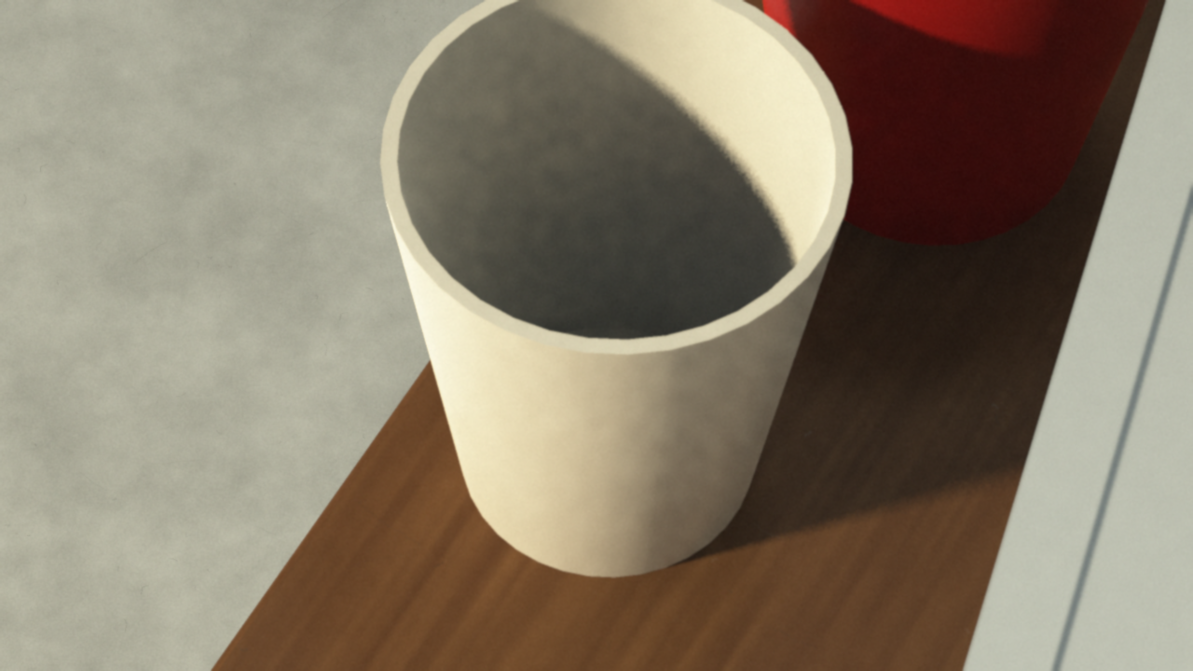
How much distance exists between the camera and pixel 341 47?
73.80 inches

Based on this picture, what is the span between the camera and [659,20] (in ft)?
2.346

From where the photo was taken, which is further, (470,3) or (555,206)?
(470,3)

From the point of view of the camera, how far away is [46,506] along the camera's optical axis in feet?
5.686

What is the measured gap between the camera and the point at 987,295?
0.794 m

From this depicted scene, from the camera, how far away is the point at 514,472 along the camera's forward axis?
724 mm

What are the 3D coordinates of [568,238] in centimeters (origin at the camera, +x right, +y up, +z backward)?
(-0.6, 1.9, -76.1)

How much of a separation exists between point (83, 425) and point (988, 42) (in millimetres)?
1082

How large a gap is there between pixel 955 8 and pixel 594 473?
0.356 ft

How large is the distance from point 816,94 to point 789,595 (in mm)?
111

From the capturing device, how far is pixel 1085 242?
0.801m

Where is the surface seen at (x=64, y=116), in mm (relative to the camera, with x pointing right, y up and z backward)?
(-255, 105, -1850)

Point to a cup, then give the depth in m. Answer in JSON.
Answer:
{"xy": [613, 236], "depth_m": 0.762}

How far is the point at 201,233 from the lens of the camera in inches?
71.43

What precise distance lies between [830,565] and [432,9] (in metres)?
1.154

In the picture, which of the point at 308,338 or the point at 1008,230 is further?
the point at 308,338

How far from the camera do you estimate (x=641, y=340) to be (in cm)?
66.7

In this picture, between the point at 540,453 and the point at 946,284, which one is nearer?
the point at 540,453
